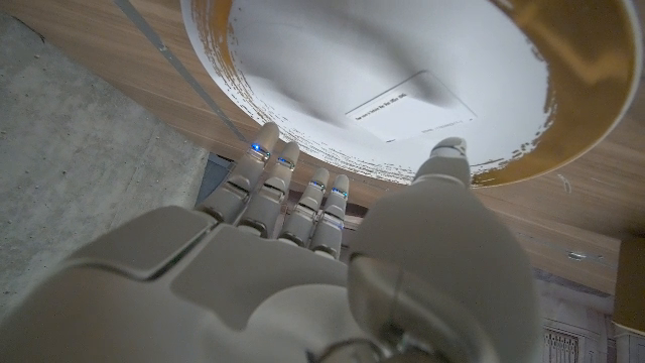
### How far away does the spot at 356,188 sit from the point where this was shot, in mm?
Close to 451 millimetres.

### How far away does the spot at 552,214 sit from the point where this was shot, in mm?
Close to 246 millimetres.

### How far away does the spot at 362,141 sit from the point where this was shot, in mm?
Close to 236 millimetres.

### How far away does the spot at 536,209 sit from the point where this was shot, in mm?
Close to 251 millimetres.

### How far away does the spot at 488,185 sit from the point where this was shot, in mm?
Close to 192 millimetres.

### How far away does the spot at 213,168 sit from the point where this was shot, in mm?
Close to 690 millimetres.

